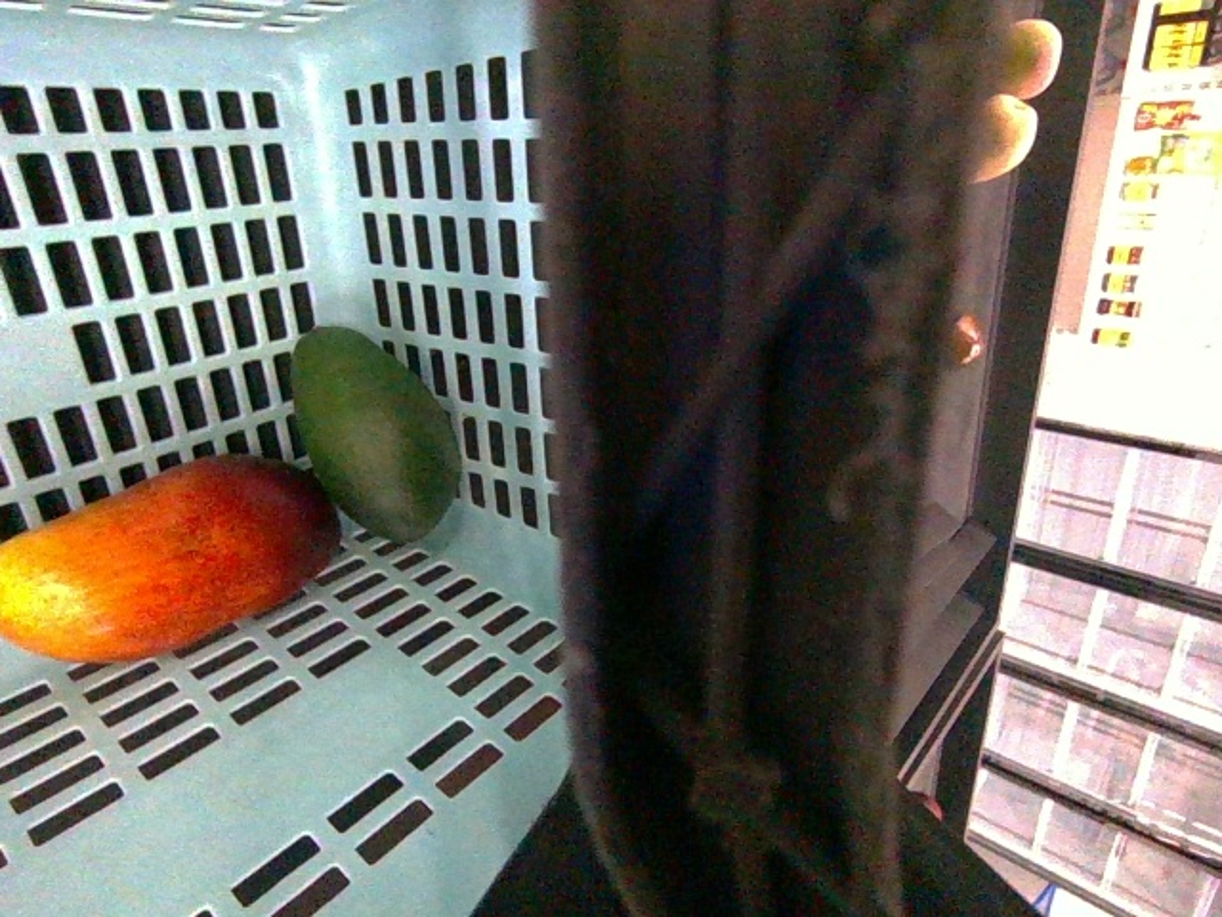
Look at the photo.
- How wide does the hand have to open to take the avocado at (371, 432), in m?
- 0.056 m
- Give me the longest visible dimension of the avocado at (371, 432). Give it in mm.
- 87 mm
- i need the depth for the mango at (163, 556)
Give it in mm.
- 255 mm
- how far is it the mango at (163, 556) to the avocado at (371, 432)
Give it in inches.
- 3.3 in
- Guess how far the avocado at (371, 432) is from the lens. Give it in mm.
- 295 mm
